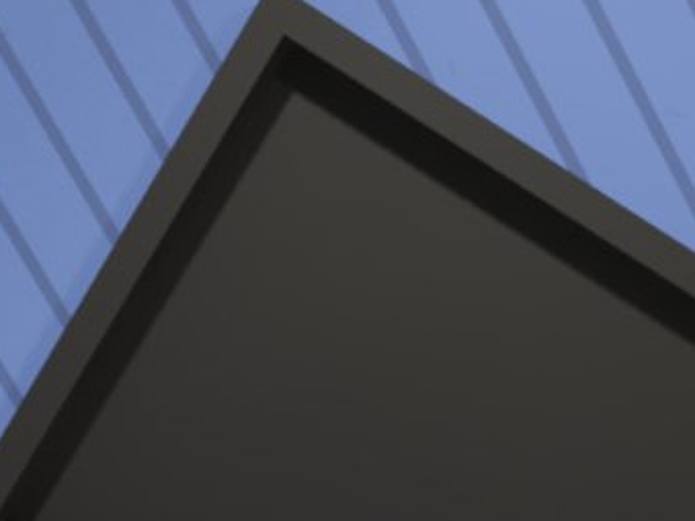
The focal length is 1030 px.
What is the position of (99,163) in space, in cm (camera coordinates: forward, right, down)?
(21.9, -5.2, -2.0)

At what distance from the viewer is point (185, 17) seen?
21.5cm

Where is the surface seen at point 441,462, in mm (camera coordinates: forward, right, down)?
(218, 20, 43)

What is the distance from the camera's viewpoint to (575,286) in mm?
212

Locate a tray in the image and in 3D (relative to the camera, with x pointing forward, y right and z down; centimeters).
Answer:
(472, 456), at (21.7, 2.7, 4.2)

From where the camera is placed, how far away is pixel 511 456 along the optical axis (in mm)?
217

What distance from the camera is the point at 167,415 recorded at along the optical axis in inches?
8.71

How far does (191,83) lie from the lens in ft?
0.709

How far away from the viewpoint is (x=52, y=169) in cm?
22.0

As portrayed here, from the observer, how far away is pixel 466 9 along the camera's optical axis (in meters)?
0.210

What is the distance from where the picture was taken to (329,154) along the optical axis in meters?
0.213
